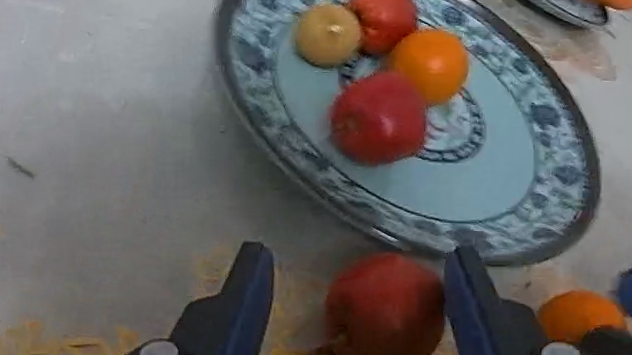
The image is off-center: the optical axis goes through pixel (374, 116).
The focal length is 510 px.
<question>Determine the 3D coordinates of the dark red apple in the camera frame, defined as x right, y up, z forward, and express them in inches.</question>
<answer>(0.3, -1.8, 4.3)</answer>
